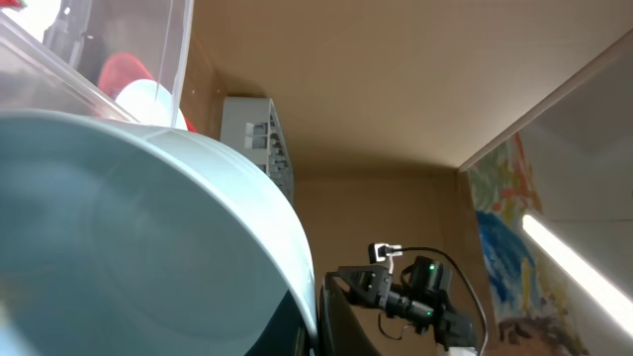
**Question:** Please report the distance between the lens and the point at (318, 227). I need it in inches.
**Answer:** 46.7 inches.

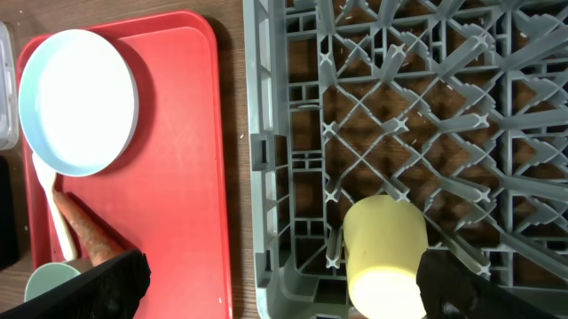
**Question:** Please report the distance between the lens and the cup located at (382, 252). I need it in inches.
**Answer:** 8.1 inches.

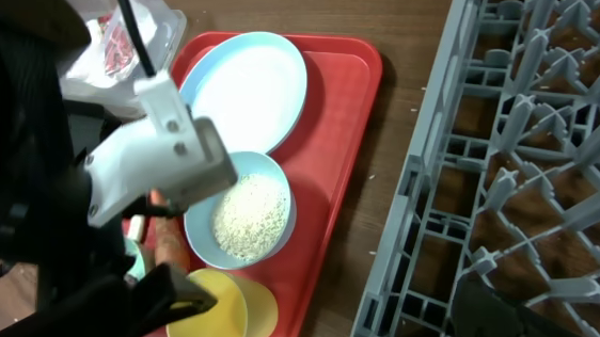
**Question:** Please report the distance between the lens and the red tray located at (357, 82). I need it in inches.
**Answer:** 15.1 inches.

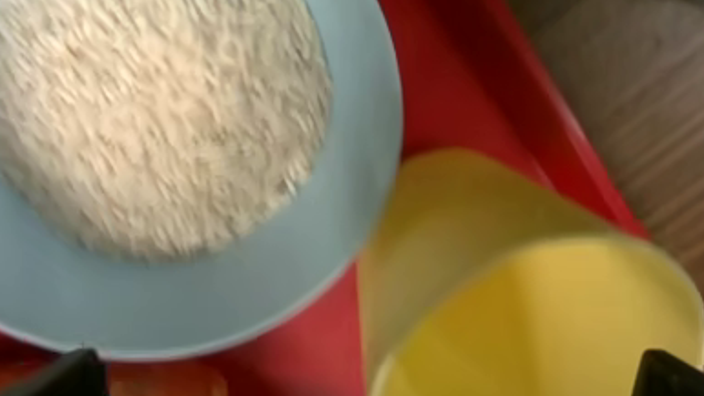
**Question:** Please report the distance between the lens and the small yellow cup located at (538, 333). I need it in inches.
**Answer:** 7.1 inches.

